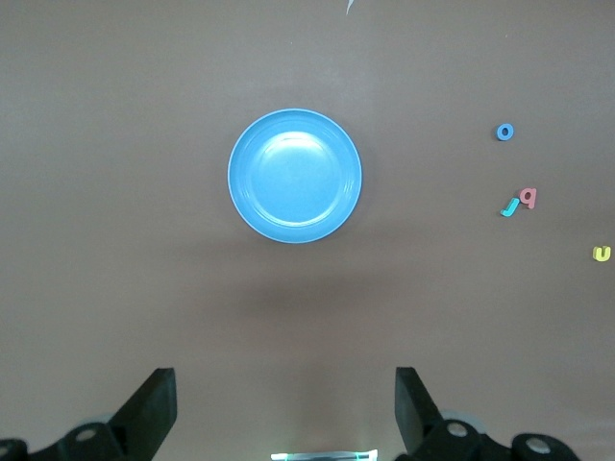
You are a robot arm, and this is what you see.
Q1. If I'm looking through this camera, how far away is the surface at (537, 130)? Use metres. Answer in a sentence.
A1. Along the camera's viewing axis, the surface at (537, 130) is 0.564m out.

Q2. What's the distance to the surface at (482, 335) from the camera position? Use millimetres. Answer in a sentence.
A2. Measured from the camera, the surface at (482, 335) is 637mm away.

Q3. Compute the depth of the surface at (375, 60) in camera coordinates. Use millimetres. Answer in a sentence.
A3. Relative to the camera, the surface at (375, 60) sits at a depth of 538mm.

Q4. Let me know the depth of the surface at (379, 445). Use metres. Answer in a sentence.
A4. The distance from the camera to the surface at (379, 445) is 0.681m.

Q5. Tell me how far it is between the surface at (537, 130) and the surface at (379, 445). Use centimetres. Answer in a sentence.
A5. The vector from the surface at (537, 130) to the surface at (379, 445) has a length of 60.2cm.

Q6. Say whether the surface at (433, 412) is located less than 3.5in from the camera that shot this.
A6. nope

